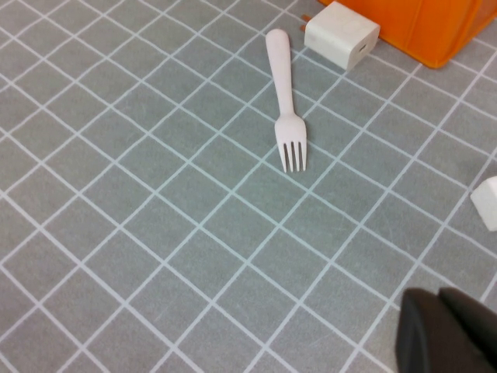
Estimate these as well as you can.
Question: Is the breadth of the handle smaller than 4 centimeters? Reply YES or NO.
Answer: YES

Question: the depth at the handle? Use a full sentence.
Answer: Relative to the camera, the handle sits at a depth of 45.7 centimeters.

